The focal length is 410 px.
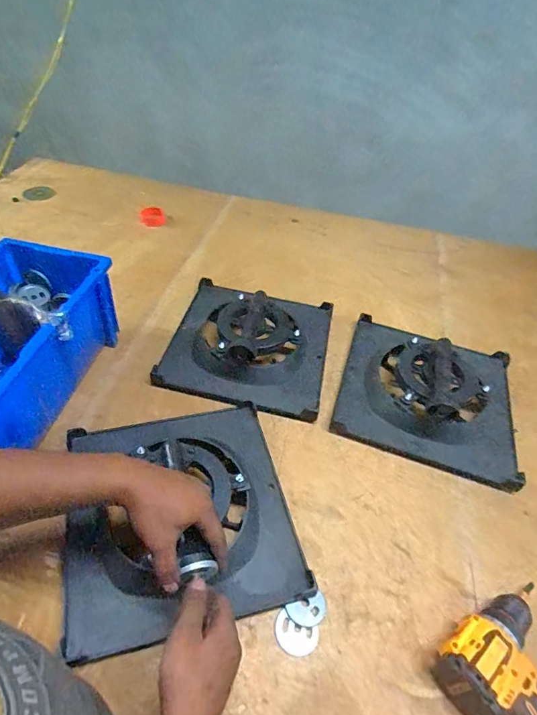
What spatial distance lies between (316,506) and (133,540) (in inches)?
10.09

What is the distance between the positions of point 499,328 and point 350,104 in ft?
2.046

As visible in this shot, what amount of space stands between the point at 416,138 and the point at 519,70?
0.717 ft

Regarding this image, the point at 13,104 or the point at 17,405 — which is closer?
the point at 17,405

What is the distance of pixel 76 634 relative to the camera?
0.450 m

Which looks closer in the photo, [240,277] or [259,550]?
[259,550]

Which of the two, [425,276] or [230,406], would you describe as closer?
[230,406]

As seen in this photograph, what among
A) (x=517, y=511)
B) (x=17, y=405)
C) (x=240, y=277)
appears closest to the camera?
(x=17, y=405)

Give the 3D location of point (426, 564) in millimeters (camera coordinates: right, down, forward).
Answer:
(208, 277, 572)

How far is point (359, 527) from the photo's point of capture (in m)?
0.592

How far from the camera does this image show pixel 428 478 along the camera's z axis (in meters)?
0.655

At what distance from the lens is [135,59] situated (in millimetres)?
896

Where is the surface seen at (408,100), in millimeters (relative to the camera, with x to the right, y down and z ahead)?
(318, -591, 961)

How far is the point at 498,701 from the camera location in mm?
436

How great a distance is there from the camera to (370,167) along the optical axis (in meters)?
1.065

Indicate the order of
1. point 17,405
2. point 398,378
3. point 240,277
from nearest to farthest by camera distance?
point 17,405 < point 398,378 < point 240,277

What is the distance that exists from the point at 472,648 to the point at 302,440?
1.050 ft

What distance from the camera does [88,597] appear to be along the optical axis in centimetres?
46.8

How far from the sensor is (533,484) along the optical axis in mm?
668

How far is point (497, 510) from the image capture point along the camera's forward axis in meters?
0.633

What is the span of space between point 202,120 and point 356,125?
0.397 meters

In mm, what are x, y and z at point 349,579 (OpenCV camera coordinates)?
(102, 285, 544)

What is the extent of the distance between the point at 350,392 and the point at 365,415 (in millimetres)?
53
